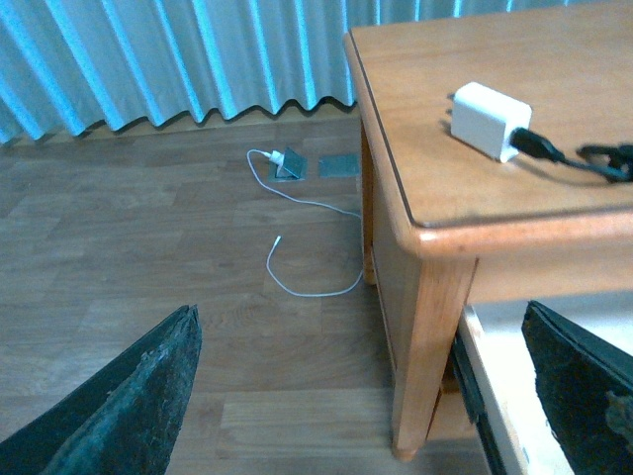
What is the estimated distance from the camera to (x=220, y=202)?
115.0 centimetres

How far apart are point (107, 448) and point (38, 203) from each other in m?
1.461

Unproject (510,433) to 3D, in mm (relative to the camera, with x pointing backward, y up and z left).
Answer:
(-267, -130, -133)

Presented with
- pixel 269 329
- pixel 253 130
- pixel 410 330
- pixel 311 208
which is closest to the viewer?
pixel 410 330

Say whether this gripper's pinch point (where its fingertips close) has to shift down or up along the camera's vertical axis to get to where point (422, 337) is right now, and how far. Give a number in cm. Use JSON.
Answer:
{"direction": "down", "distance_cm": 5.8}

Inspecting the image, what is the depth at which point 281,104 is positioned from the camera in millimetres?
1485

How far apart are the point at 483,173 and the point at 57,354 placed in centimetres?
91.1

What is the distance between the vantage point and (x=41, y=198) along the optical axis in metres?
1.260

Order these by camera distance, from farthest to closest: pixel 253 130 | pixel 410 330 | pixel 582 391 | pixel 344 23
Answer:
pixel 253 130
pixel 344 23
pixel 410 330
pixel 582 391

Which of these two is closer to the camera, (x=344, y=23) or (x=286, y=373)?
(x=286, y=373)

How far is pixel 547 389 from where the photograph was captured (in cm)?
8.8

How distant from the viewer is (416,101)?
1.173 feet

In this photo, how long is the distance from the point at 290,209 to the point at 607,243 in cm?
89.7

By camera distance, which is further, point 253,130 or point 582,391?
point 253,130

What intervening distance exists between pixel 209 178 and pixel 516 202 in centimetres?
111.9

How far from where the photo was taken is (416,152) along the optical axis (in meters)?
0.296

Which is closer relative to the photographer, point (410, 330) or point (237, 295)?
point (410, 330)

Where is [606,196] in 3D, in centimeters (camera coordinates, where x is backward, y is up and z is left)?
(-24.1, 2.9, -17.9)

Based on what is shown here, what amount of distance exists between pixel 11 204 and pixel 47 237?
0.911 feet

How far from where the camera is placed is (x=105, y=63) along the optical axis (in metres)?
1.350

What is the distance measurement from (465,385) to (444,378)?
0.072 meters

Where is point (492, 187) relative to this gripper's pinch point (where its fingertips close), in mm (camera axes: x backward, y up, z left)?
(-155, 58, -106)

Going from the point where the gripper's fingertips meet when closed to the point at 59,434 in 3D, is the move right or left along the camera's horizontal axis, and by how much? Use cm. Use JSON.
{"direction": "left", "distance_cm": 4.8}

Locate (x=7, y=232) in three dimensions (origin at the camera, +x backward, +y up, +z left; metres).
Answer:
(-1.146, 0.032, 0.906)

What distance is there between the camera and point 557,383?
0.085 meters

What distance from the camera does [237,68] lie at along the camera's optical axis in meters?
1.386

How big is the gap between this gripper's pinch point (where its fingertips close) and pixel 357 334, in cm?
70.8
